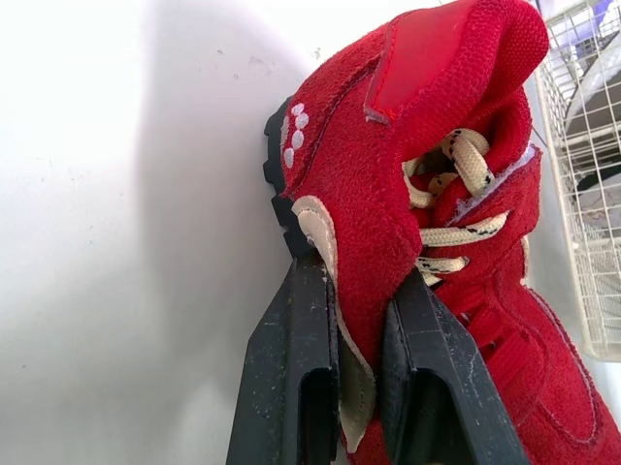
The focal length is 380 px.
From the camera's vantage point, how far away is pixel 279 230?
11.2cm

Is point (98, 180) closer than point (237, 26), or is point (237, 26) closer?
point (98, 180)

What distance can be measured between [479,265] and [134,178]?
0.082m

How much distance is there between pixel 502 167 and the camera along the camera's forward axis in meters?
0.082

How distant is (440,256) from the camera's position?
0.084 meters

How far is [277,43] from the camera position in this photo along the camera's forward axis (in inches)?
5.14

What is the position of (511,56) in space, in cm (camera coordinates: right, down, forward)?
(4.0, -3.5, 7.5)

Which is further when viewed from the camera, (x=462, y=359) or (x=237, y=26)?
(x=237, y=26)

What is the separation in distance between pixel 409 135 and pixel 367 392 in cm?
4.9

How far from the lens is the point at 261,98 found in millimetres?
120

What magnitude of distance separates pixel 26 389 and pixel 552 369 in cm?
12.0

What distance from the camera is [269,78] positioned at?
12.4cm

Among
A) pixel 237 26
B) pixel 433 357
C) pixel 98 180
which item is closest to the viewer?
pixel 433 357

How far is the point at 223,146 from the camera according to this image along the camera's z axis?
10.6 cm

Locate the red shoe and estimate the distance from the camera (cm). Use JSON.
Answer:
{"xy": [428, 194], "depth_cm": 8.7}

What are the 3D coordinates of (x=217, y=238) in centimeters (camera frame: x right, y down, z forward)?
(-2.4, 0.2, 9.8)

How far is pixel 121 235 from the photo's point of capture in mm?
83

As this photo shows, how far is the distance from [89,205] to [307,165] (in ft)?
0.154
